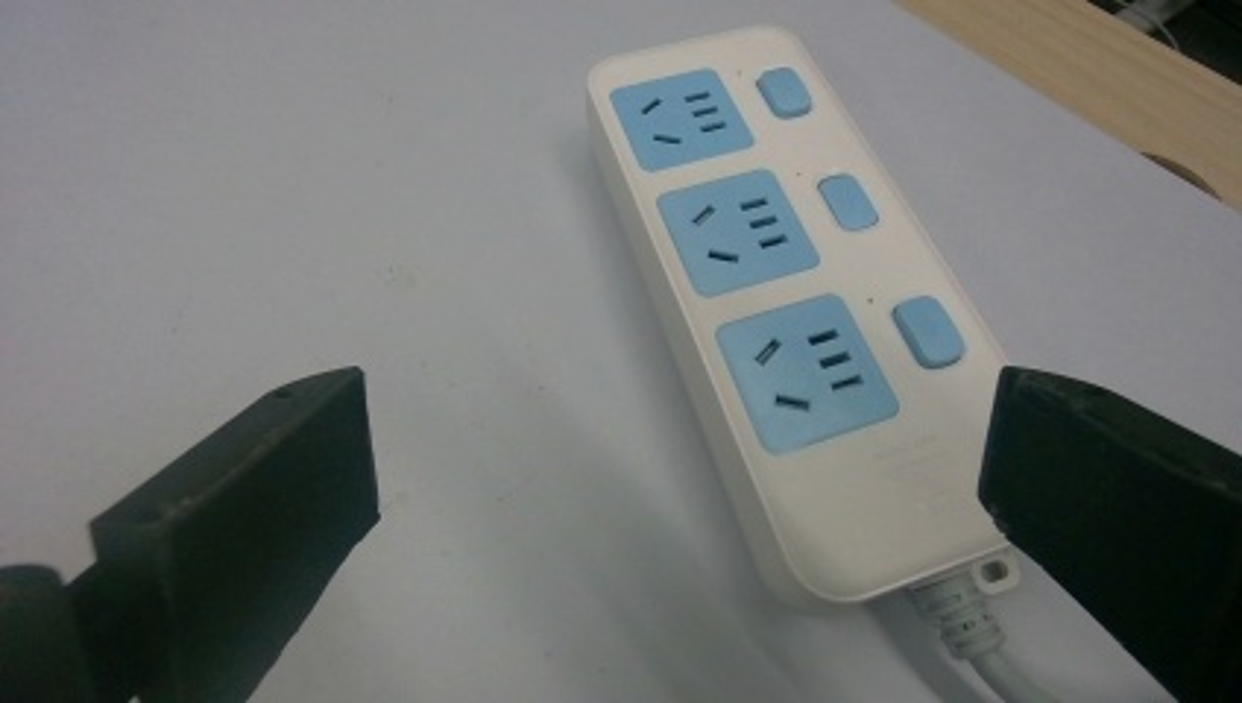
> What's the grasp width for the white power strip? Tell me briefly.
A gripper closing on the white power strip needs an opening of about 7.2 centimeters.
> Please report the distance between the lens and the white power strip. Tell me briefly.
The white power strip sits 15.2 centimeters from the camera.
